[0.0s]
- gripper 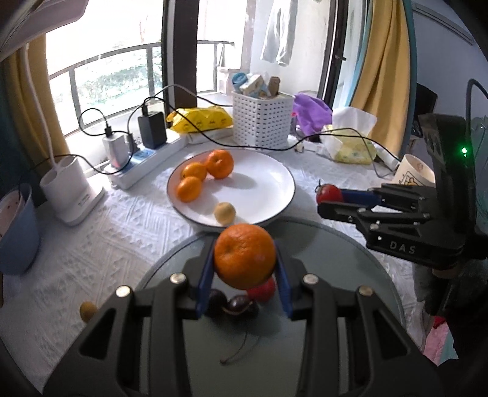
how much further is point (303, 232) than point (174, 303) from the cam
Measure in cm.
16.5 centimeters
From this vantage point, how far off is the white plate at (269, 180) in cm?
28.9 centimeters
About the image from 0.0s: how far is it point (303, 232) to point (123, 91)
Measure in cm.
191.7 centimeters
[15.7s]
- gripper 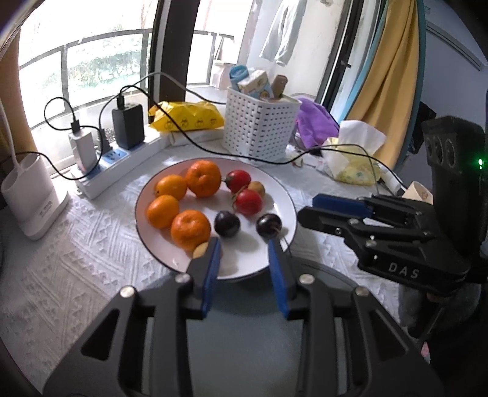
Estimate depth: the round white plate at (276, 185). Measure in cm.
23.8 centimeters
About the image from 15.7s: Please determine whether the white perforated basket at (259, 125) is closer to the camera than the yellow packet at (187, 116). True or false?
true
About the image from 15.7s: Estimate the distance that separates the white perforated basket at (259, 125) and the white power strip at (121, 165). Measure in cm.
21.2 centimeters
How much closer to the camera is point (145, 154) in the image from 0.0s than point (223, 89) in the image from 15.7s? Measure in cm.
152.2 centimeters
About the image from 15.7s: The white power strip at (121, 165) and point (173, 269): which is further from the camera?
the white power strip at (121, 165)
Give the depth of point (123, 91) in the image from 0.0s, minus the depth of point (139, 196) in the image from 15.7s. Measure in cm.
111.3 centimeters
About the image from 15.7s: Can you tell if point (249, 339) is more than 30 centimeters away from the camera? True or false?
false
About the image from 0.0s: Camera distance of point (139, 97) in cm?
144.4 centimeters
